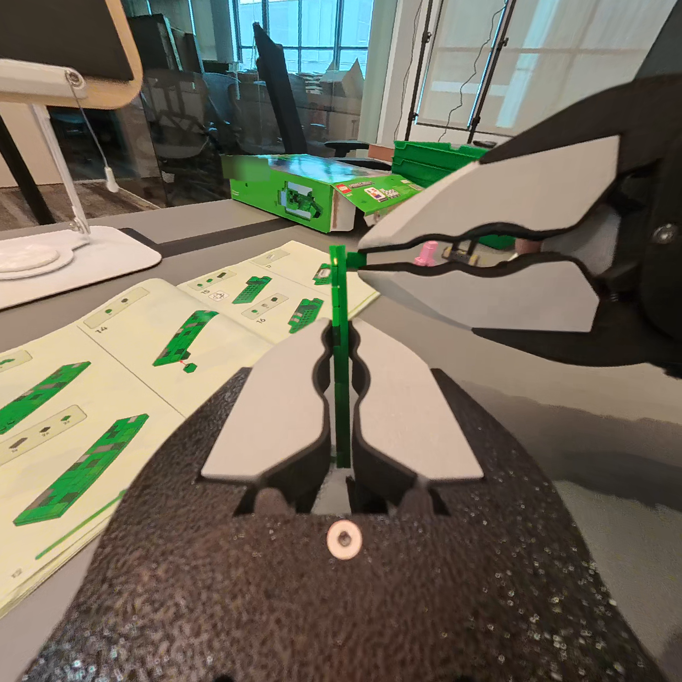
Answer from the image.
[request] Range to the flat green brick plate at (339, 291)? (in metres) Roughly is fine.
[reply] Its depth is about 0.11 metres.
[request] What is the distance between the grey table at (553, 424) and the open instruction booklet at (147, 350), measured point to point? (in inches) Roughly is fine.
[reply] ~13 inches
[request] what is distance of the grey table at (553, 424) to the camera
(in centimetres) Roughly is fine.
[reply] Maybe 22 centimetres.
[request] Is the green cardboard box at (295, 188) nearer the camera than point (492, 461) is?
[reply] Nope.
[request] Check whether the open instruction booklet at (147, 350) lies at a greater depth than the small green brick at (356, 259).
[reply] Yep.
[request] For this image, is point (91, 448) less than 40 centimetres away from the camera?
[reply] Yep.
